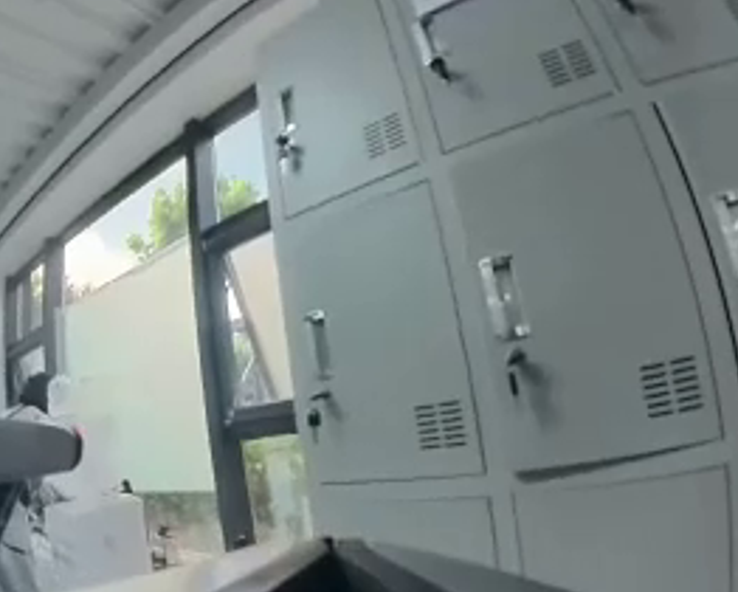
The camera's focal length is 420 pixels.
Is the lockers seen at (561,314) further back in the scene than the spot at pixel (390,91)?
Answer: No
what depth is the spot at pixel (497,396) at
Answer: 52.4 cm
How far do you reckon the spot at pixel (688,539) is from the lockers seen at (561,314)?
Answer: 31.7 cm
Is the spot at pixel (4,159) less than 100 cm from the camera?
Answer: No
